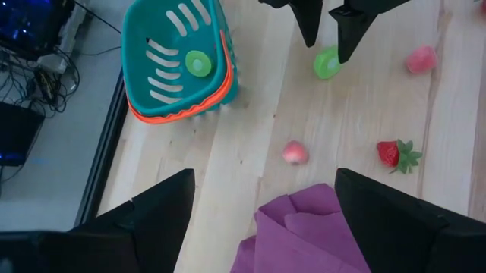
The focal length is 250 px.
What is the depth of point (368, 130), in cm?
31.5
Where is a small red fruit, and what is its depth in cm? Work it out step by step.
Location: (296, 154)
Endpoints: (286, 145), (304, 163)
Apparent size = sqrt((304 - 286)^2 + (163 - 145)^2) = 25 px
True size ≈ 3.4 cm
Distance from the camera = focal length * true size / apparent size = 250 * 3.4 / 25 = 34.0 cm
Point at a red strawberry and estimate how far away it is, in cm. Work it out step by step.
Location: (389, 152)
Endpoints: (388, 141), (388, 165)
Apparent size = 165 - 141 = 24 px
True size ≈ 2.8 cm
Distance from the camera = focal length * true size / apparent size = 250 * 2.8 / 24 = 29.2 cm
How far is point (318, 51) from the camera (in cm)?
36.3
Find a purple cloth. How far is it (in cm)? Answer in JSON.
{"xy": [302, 242], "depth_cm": 25.2}
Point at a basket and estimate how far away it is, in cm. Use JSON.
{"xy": [178, 55], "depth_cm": 45.8}
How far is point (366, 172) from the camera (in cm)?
30.6
